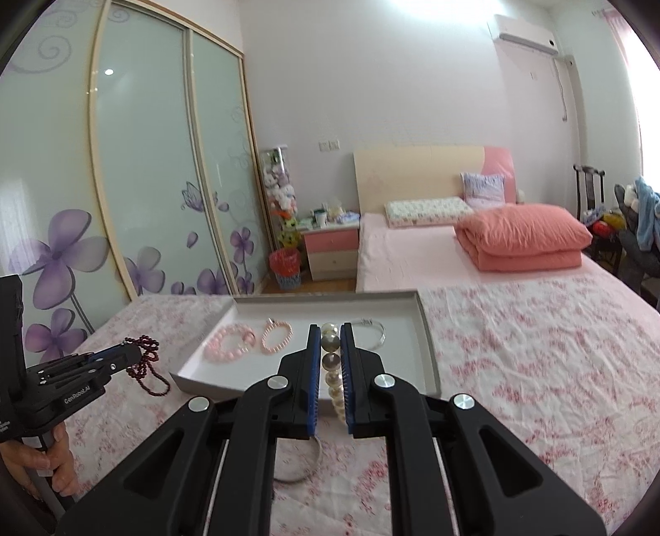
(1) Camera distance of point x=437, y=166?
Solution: 195.0 cm
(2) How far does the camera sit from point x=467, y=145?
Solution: 187.8 cm
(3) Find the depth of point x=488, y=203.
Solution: 177.8 cm
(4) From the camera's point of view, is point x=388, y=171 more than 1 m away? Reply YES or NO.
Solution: YES
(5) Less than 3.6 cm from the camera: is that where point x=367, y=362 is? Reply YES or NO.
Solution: NO
